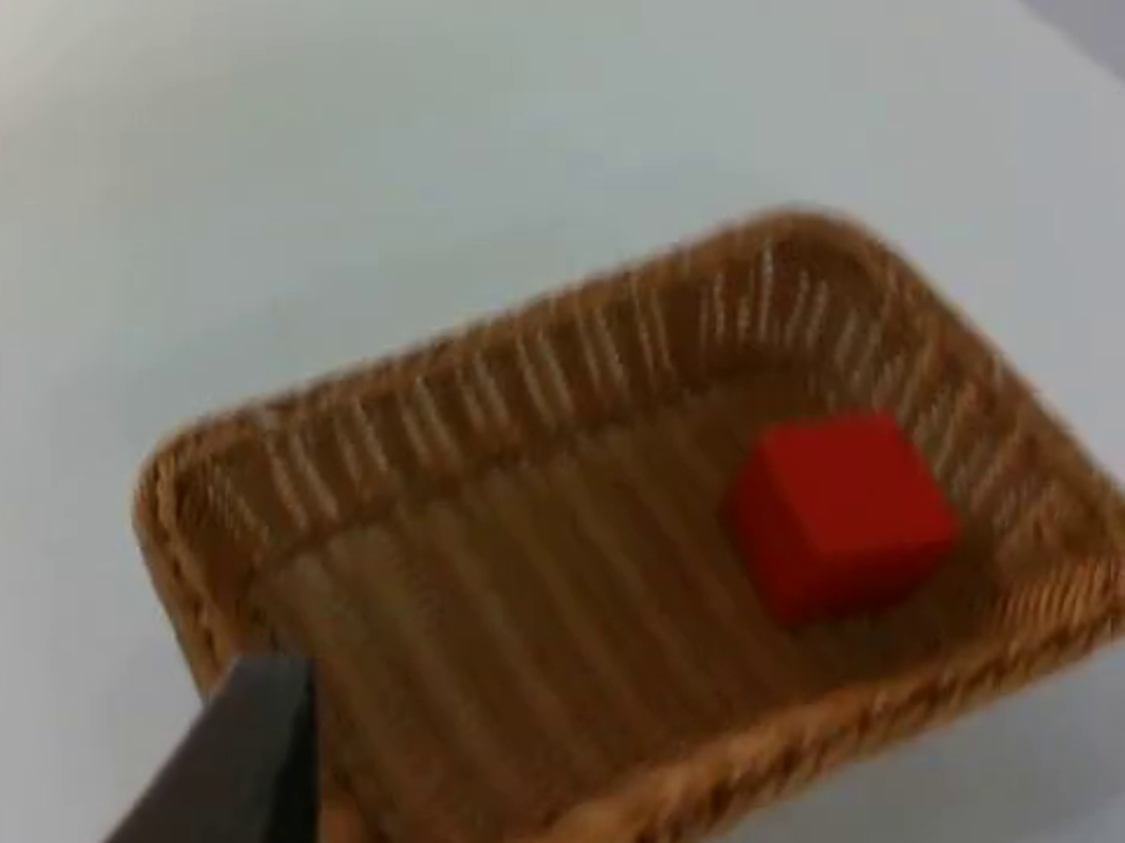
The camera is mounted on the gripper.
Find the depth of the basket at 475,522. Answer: 513 mm
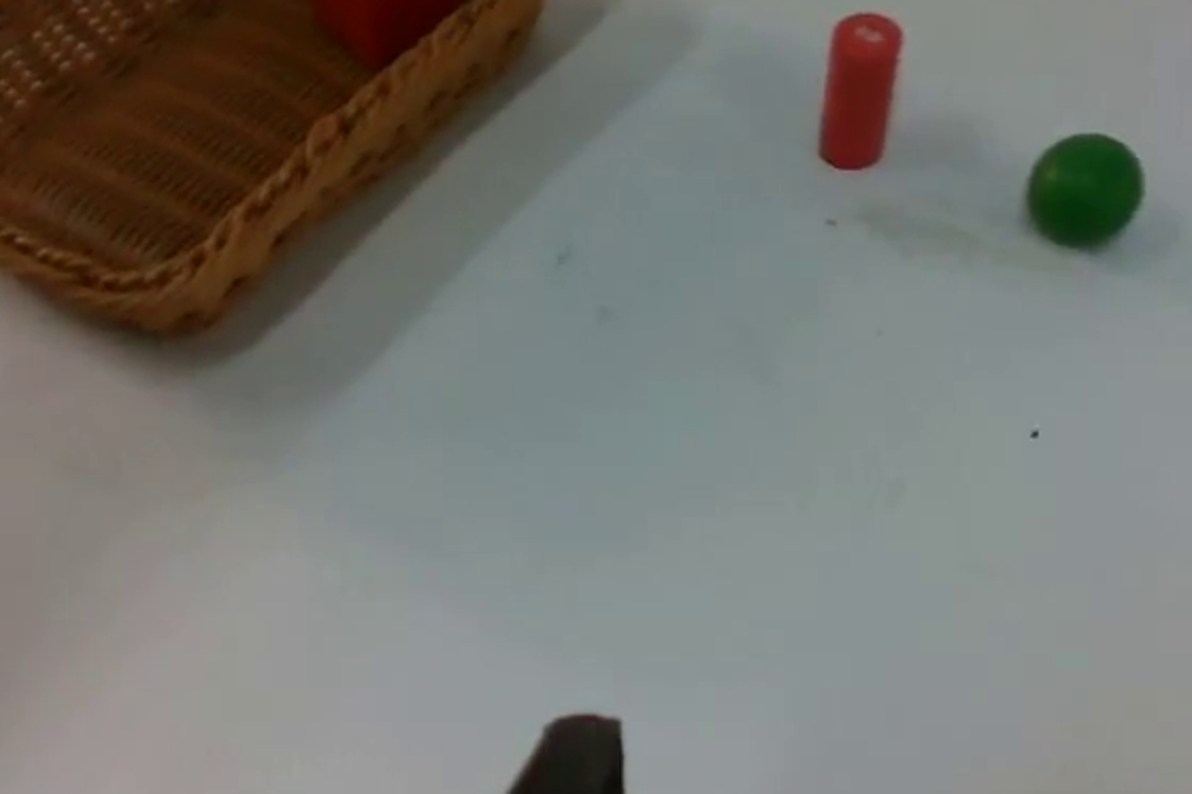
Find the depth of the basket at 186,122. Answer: 565 mm
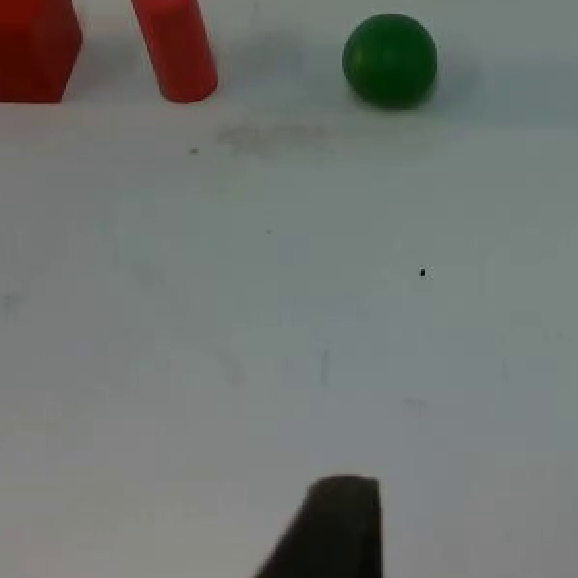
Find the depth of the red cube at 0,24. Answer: 541 mm
